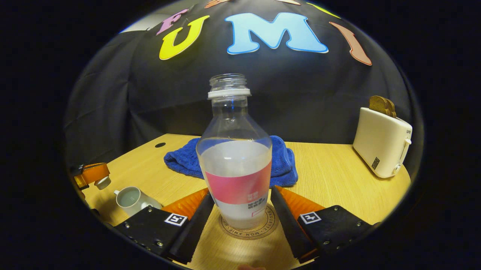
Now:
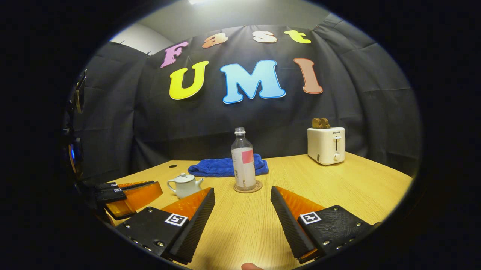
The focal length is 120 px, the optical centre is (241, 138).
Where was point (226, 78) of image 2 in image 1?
[232, 27]
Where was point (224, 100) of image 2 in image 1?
[229, 51]
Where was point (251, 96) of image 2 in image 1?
[273, 45]
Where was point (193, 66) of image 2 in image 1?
[189, 24]
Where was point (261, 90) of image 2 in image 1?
[289, 40]
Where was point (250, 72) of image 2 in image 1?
[270, 21]
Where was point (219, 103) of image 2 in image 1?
[222, 56]
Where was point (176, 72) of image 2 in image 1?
[170, 34]
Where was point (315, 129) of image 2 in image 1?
[375, 112]
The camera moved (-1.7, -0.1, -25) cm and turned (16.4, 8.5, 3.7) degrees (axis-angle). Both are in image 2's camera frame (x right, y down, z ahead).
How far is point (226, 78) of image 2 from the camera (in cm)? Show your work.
In image 1: (232, 27)
Lens distortion: too large to triangulate
Depth by eye ≈ 63.3 cm
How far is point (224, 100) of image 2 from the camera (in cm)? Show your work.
In image 1: (229, 51)
Lens distortion: too large to triangulate
Depth by eye ≈ 64.5 cm
